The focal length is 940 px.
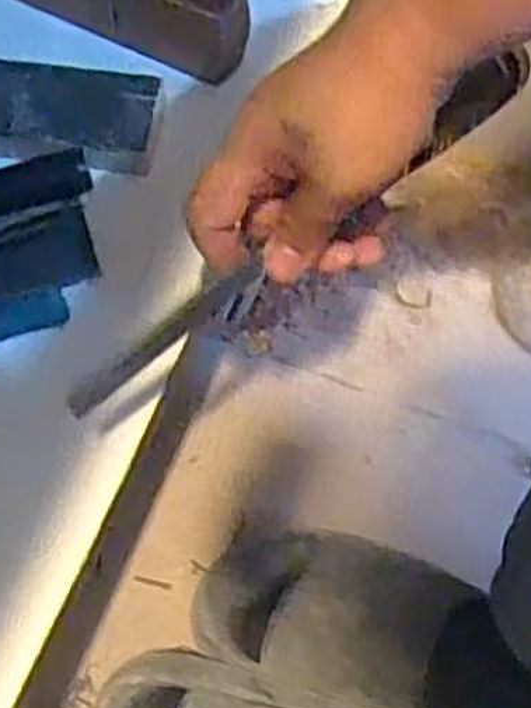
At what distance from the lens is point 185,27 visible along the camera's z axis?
1.893 feet

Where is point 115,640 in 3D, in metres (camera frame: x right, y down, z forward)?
(-0.098, 0.187, 0.595)

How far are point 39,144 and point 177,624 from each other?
30.8 centimetres

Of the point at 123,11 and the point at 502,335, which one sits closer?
the point at 123,11

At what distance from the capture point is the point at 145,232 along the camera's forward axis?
51.8 centimetres

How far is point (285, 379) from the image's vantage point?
0.684 meters

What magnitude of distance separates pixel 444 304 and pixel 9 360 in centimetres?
34.9

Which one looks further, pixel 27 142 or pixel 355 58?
pixel 27 142

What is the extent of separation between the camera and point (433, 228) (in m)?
0.751

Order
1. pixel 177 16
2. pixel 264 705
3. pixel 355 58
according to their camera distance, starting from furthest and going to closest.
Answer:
pixel 177 16
pixel 264 705
pixel 355 58

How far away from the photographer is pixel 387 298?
2.353 ft

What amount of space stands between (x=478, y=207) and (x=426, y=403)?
6.98 inches

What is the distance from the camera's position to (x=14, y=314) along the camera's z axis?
1.681ft

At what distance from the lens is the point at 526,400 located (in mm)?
679

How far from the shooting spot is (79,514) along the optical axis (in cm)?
47.6

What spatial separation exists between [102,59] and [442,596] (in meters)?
0.388

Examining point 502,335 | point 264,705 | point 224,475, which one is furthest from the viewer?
point 502,335

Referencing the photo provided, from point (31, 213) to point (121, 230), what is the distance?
0.056 m

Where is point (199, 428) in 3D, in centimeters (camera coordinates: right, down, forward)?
(-4.7, 5.4, 66.2)

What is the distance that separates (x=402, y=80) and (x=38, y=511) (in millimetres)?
267

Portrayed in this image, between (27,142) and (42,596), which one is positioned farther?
(27,142)

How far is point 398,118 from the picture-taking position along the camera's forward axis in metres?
0.385

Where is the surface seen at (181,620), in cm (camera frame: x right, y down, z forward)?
(-5.5, 17.4, 59.7)
